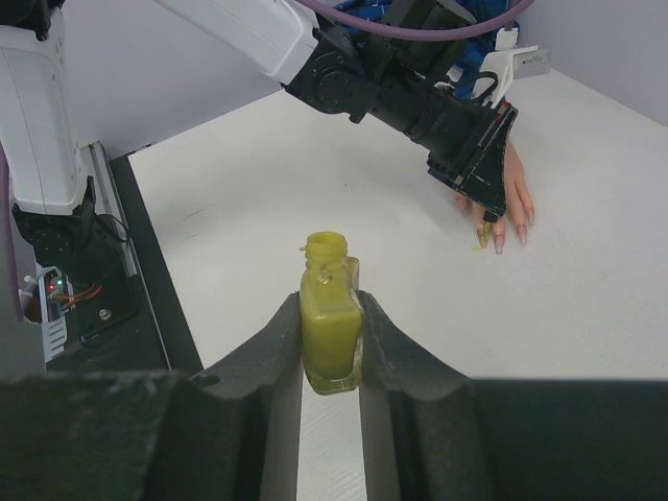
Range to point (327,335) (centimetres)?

11.1

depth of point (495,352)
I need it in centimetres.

42.1

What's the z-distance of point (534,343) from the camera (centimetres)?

42.0

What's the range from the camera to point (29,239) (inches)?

17.3

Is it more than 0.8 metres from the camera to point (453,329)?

No

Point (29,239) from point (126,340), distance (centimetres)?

15.2

